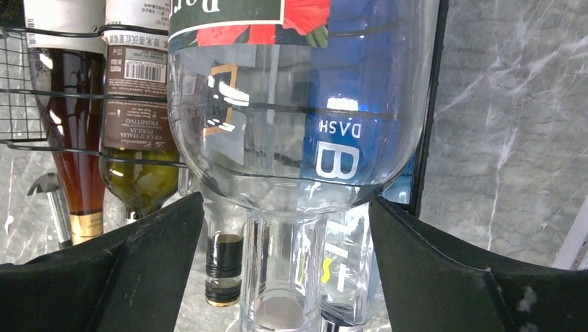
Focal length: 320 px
The actual distance between the spot at pixel (66, 130) and the spot at pixel (354, 198) is close to 30.2 centimeters.
The actual distance between the spot at pixel (523, 63) and the spot at pixel (228, 265) is close to 26.5 centimeters.
The actual distance between the spot at pixel (333, 47) and the spot at pixel (346, 6) is close to 1.0 centimeters.
